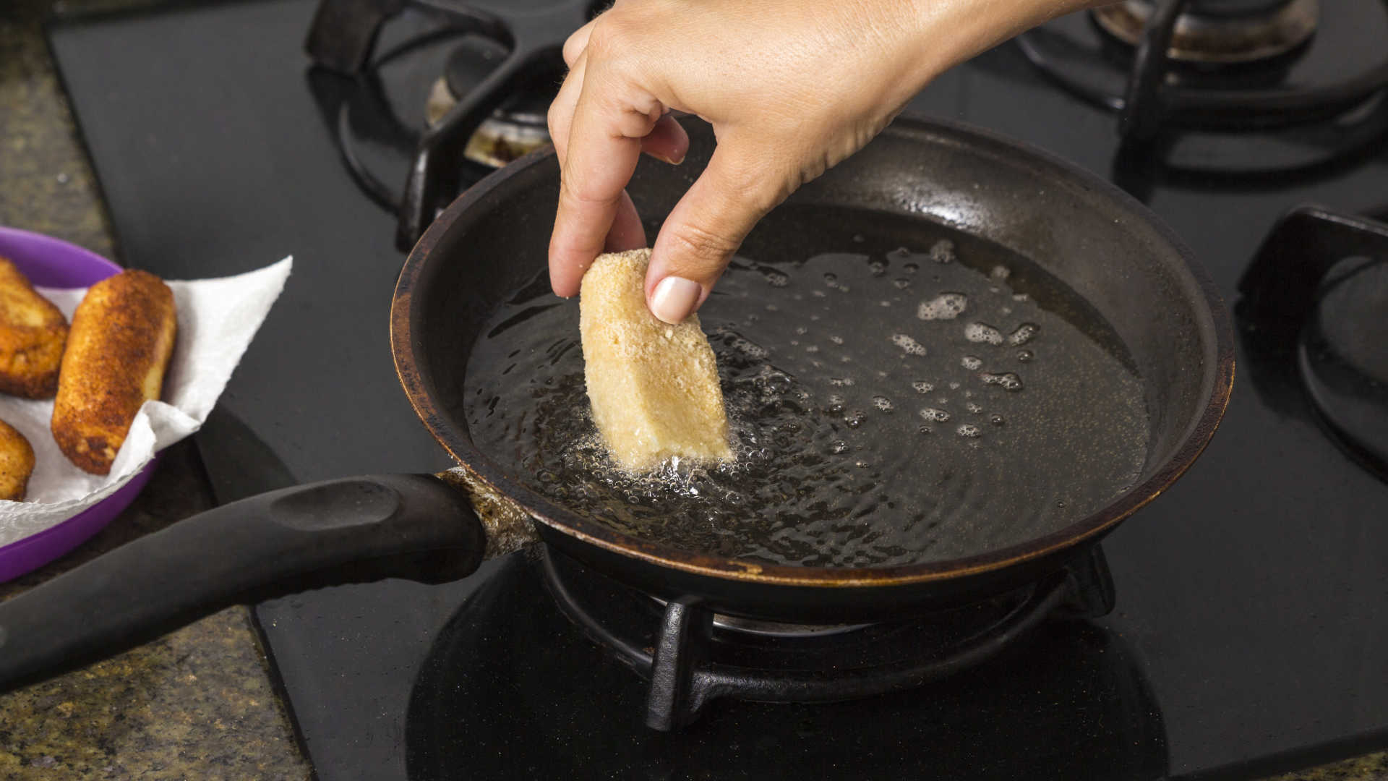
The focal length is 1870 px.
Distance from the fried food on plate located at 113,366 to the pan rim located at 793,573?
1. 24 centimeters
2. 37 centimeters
1
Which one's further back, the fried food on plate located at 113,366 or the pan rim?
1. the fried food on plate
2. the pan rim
1
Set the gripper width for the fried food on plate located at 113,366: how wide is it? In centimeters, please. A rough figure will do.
3 centimeters
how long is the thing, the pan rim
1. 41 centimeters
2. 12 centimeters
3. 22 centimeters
3
